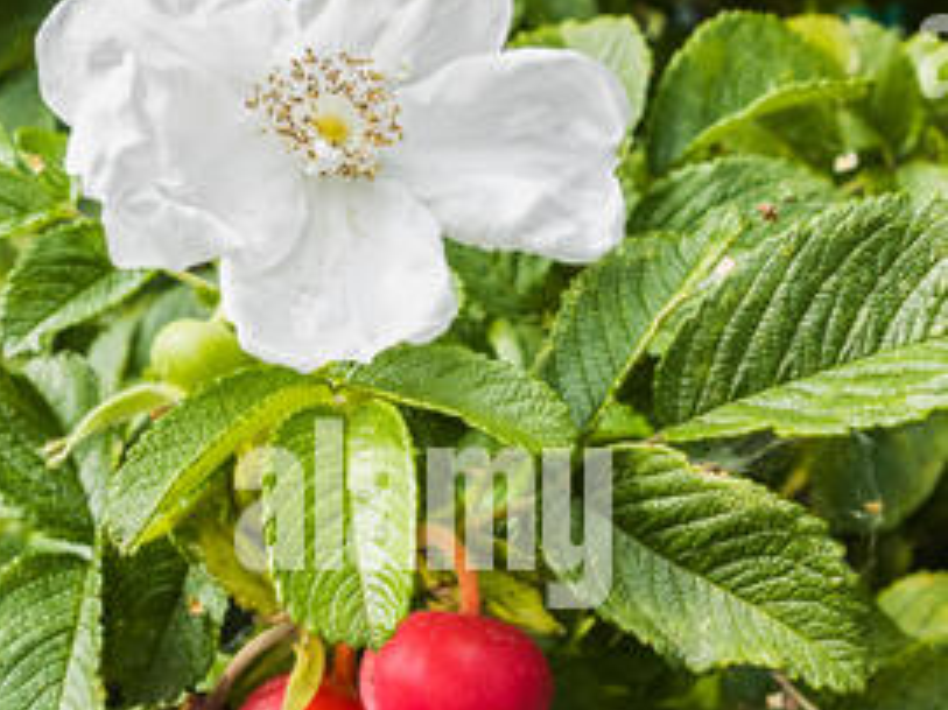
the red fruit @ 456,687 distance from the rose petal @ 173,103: 8.3 cm
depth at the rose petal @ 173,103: 29.1 cm
